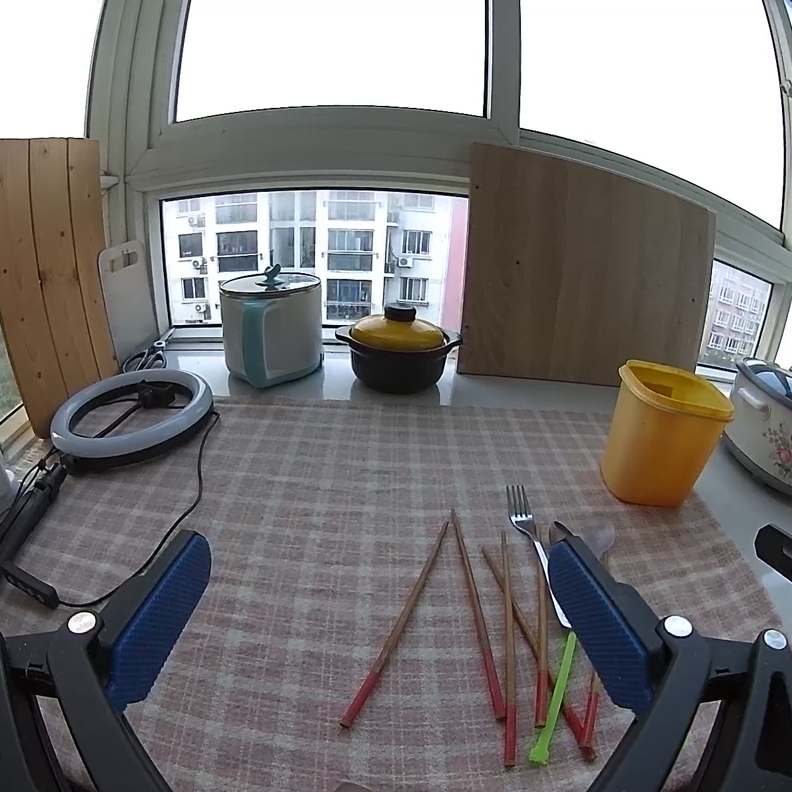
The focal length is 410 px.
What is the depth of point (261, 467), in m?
0.457
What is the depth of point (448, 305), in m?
0.803
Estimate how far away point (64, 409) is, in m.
0.482
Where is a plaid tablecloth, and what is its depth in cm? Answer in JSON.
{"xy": [306, 505], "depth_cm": 41.0}
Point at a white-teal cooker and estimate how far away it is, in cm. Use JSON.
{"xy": [274, 330], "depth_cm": 58.2}
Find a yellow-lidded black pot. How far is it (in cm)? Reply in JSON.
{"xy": [397, 354], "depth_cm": 58.6}
